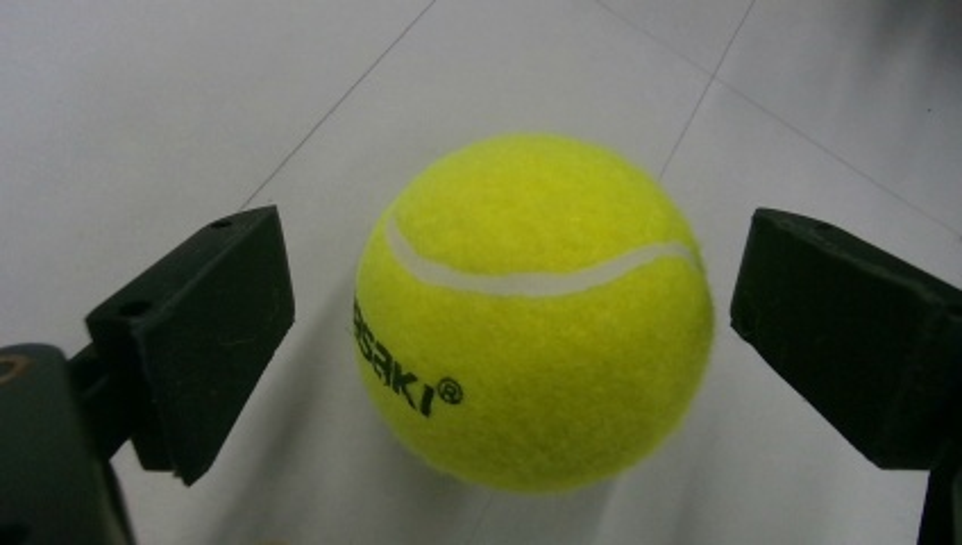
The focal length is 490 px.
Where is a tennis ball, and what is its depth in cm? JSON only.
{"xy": [532, 300], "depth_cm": 6.7}
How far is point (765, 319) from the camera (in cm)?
8.5
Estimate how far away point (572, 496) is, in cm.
12.2
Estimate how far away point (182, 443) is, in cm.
6.2
